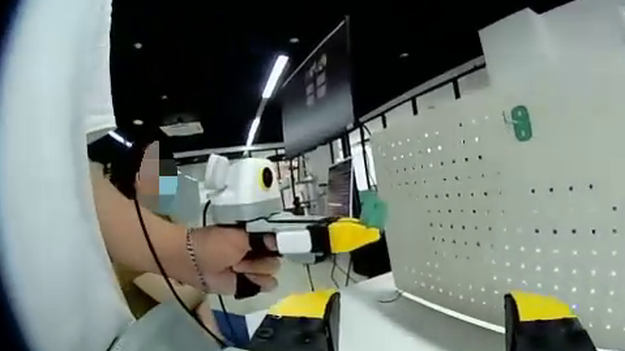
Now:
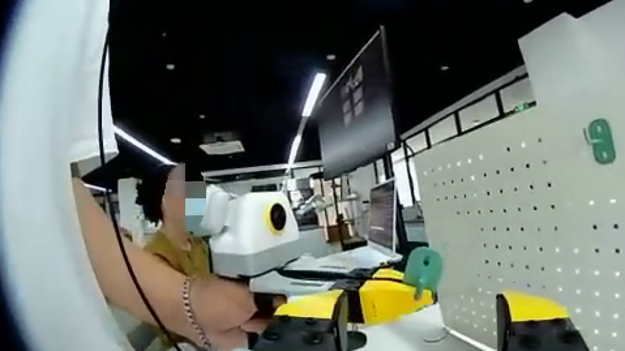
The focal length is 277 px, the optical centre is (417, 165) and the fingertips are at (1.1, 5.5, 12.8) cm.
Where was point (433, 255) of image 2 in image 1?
[381, 203]
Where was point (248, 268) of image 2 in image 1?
[245, 215]
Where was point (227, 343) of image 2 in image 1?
[221, 285]
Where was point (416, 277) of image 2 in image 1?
[368, 218]
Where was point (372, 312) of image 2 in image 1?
[337, 242]
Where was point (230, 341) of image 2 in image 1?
[223, 282]
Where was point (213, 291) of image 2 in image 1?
[213, 236]
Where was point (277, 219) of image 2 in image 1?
[266, 179]
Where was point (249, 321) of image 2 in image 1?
[241, 262]
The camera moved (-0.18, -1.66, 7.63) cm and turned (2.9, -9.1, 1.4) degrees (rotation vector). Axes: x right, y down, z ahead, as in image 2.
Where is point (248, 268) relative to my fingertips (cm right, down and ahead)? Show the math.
Same point in image 1: (245, 215)
Lens distortion: significant, but it mostly cancels in the depth
Without the rotation = (245, 215) rotated by (-2.9, 9.1, -1.4) degrees = (301, 228)
Shift in x = 301 - 248 = 53 px
Pixels from centre = 301 - 417 = -116 px
Depth = (focal length * move right - pixels from centre * move ahead) / shift = (277 * (-0.18) - (-116) * 7.63) / 53 = (-49.86 - (-885.08)) / 53 = 835.22 / 53 = 15.8 cm
Right of the camera ≈ -11.9 cm
Down from the camera ≈ 7.2 cm
From the fingertips = (right, down, depth) - fingertips = (-11.9, 7.2, 15.8) - (1.1, 5.5, 12.8) = (-13.0, 1.7, 3.0) cm
Between the fingers? no
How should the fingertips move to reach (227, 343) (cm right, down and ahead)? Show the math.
Same point in image 1: (221, 285)
Lens distortion: too large to triangulate
Depth by eye ≈ 15.6 cm
Right of the camera ≈ -16.2 cm
Down from the camera ≈ 15.2 cm
From the fingertips = (right, down, depth) - fingertips = (-16.2, 15.2, 15.6) - (1.1, 5.5, 12.8) = (-17.3, 9.7, 2.8) cm
Between the fingers? no
